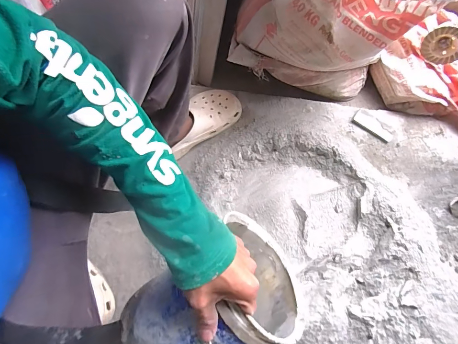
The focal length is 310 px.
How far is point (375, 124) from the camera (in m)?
0.78
